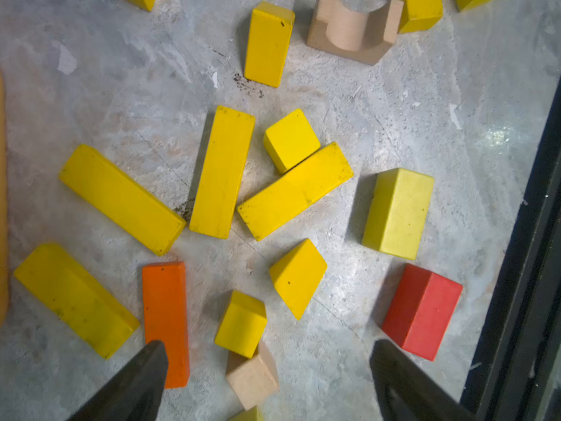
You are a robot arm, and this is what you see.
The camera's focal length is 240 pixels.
1. Is the fingertip distance to the yellow bar at x=91, y=176 shorter than 40 cm?
yes
2. Would the gripper have to move left or right to meet the orange block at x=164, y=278?
Confirmed: left.
3. how much left or right till im lined up with the cube at x=425, y=299
It's 11.7 cm to the right.
